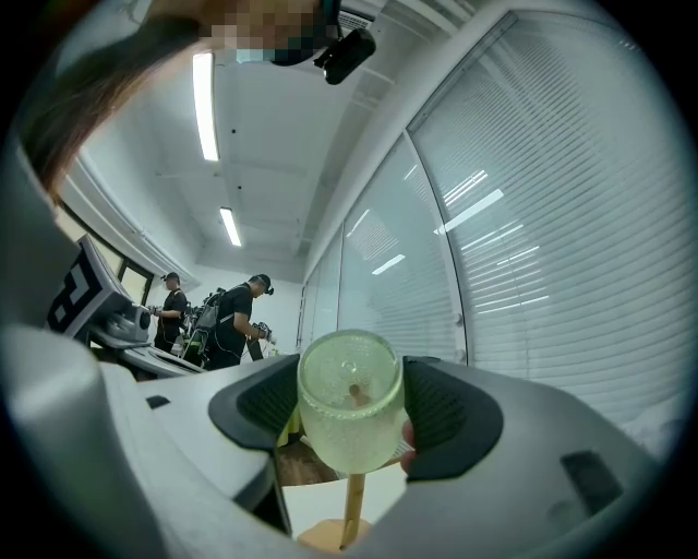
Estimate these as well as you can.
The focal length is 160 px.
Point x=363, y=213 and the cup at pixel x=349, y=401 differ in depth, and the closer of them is the cup at pixel x=349, y=401.
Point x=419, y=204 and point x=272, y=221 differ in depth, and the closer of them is point x=419, y=204.
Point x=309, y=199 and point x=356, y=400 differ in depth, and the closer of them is point x=356, y=400.
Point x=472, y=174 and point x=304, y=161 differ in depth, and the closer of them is point x=472, y=174.
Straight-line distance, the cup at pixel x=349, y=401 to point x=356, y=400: 0.3 cm.
